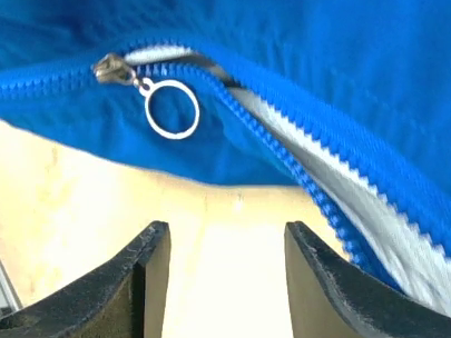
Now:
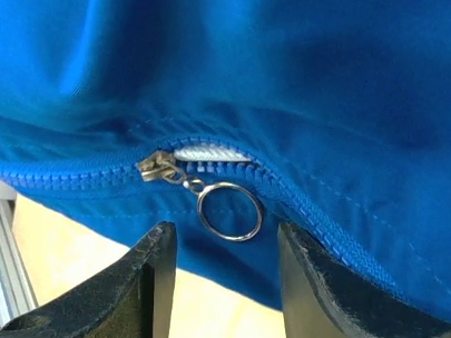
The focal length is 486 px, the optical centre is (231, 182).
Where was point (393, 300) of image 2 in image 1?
on the gripper
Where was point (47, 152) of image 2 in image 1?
[17, 53]
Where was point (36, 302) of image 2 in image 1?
[14, 292]
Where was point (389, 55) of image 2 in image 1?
out of view
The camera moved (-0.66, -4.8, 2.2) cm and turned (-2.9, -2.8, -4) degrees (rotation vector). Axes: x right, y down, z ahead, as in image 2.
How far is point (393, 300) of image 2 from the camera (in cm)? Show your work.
In image 1: it moves with the camera, so can't triangulate
Depth by eye ≈ 8.6 cm
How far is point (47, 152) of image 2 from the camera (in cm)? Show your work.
In image 1: (17, 53)
Lens distortion: small
With the camera's turn undone = (17, 53) rotated by (2.9, 2.8, 4) degrees = (52, 15)
Shift in y = 15 − 152 = -137 px
Pixels from centre = 15 − 182 = -167 px
Depth = (focal length × move down − pixels from centre × move ahead) / shift = (486 × (-4.8) − (-167) × 2.2) / (-137) = (-2332.8 − (-367.4)) / (-137) = -1965.4 / (-137) = 14.3 cm
